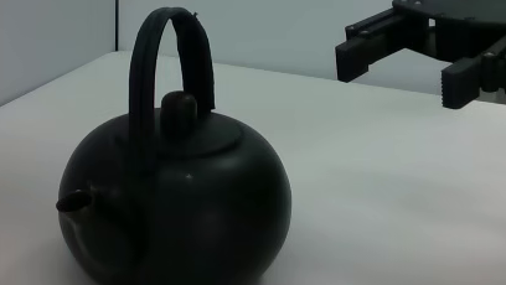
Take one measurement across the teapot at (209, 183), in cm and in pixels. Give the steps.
Real span ~ 12.0 cm
Endpoints: (102, 125), (288, 226)
Span in the image = sqrt((288 - 102)**2 + (226 - 125)**2) = 212 px
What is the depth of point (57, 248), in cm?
47.3
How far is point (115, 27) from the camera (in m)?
0.92
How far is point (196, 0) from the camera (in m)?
0.88
